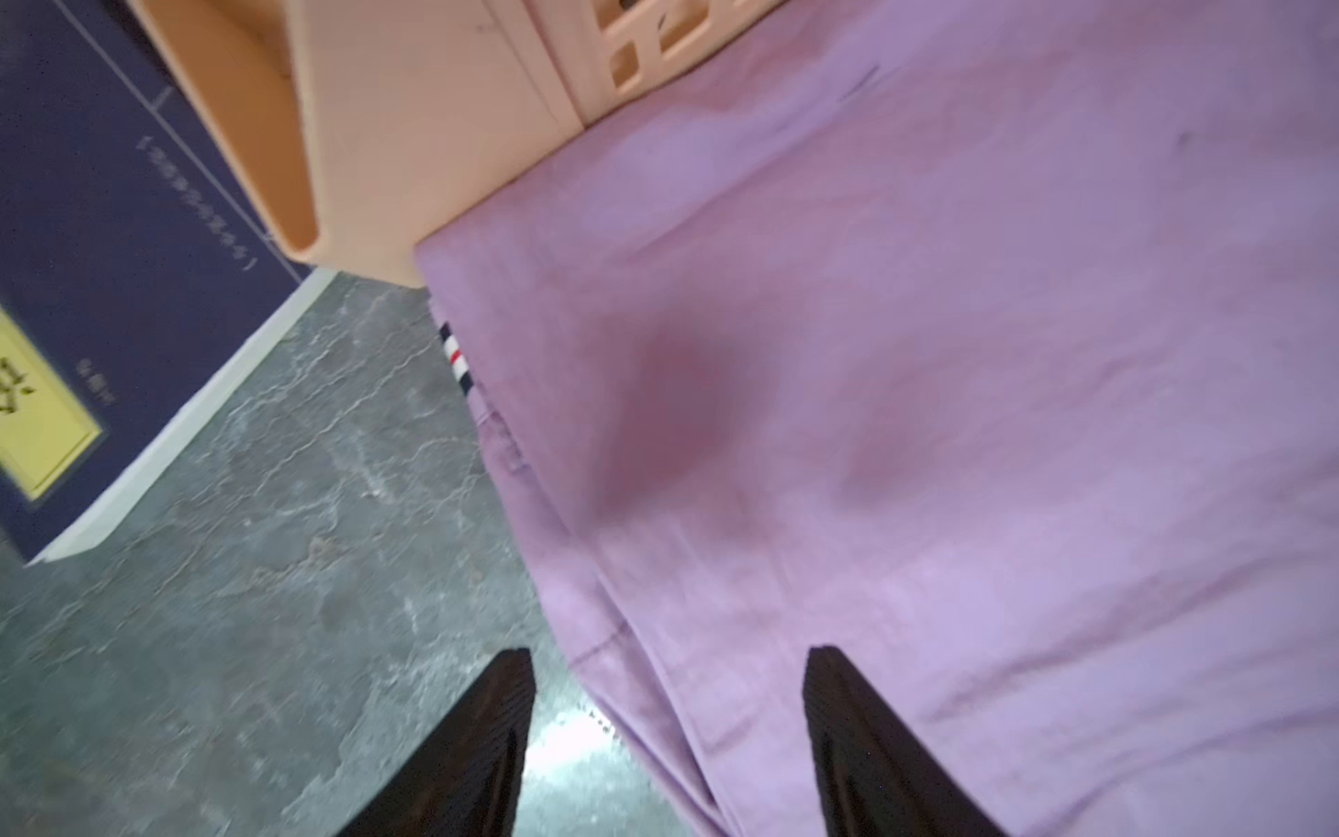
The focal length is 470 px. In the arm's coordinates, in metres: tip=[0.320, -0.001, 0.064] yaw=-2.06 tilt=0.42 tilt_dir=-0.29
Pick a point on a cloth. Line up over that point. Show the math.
Cloth: pixel (895, 323)
Where the gripper would land: (674, 610)
Gap right in the image: about 0.055 m
Gap up in the image: about 0.070 m
Image right, in the arm's axes = (cos(yaw), sin(yaw)) = (cos(-2.06), sin(-2.06)) = (-0.470, -0.883)
Image up, in the arm's axes = (-sin(yaw), cos(yaw)) = (0.883, -0.470)
Move = gap right * image right + gap up * image up = 0.055 * (-0.470, -0.883) + 0.070 * (0.883, -0.470) = (0.036, -0.081) m
Target = tip + move = (0.320, -0.001) + (0.036, -0.081) = (0.356, -0.082) m
Length of the move = sqrt(0.036^2 + (-0.081)^2) = 0.089 m
Lined up to begin with (within 0.02 m)? 0.089 >= 0.02, so no
